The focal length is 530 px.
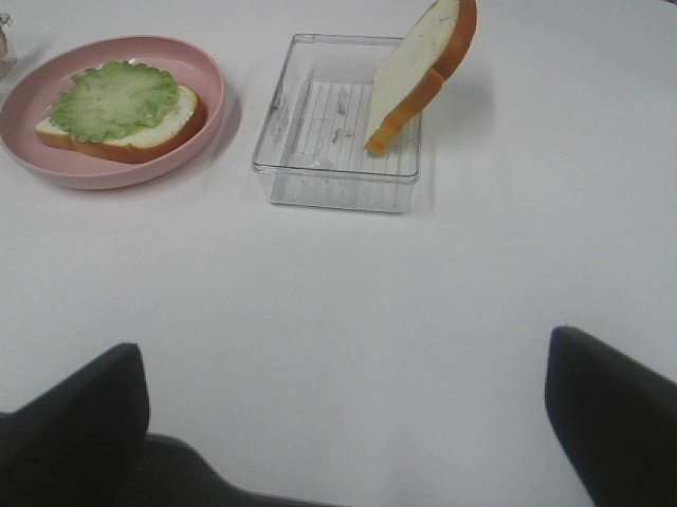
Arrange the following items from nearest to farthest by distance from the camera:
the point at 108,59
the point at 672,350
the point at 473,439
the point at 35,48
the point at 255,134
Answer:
the point at 473,439
the point at 672,350
the point at 255,134
the point at 108,59
the point at 35,48

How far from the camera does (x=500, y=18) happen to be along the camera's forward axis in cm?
61.4

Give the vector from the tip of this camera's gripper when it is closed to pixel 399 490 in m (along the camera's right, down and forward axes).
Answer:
(0.035, 0.118, 0.188)

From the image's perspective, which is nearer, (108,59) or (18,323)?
(18,323)

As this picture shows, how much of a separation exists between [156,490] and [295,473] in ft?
0.27

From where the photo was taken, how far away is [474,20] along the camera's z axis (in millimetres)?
398

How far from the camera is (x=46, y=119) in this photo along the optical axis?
0.49m

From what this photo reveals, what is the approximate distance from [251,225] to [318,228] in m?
0.06

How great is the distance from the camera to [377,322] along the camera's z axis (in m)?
0.38

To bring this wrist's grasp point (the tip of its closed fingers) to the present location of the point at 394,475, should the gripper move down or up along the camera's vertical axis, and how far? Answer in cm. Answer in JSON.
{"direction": "down", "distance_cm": 11.1}

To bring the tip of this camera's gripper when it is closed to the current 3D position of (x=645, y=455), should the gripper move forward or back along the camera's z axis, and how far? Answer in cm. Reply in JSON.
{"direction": "back", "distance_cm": 3.3}

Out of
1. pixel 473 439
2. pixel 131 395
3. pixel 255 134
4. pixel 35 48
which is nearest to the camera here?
pixel 131 395

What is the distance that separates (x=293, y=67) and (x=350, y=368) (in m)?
0.31

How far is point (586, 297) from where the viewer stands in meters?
0.38

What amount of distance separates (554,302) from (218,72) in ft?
1.19

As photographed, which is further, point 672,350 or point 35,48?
point 35,48

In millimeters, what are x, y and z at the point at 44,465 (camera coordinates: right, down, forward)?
(-45, 35, 81)

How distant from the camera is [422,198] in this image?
0.45 meters

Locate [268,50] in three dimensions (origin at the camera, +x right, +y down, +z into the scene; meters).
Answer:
(-0.078, -0.204, 0.590)

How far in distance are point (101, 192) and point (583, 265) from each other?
40.0cm

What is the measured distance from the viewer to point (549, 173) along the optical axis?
460 millimetres

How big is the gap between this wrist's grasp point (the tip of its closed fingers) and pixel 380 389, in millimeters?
238

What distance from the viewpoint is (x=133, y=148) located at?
1.514ft

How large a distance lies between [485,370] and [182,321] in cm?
21.3

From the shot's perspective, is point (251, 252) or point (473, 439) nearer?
point (473, 439)

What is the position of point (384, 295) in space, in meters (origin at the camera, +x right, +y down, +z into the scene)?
(0.034, 0.045, 0.390)

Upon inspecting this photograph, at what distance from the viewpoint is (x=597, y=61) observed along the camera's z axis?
1.823 ft
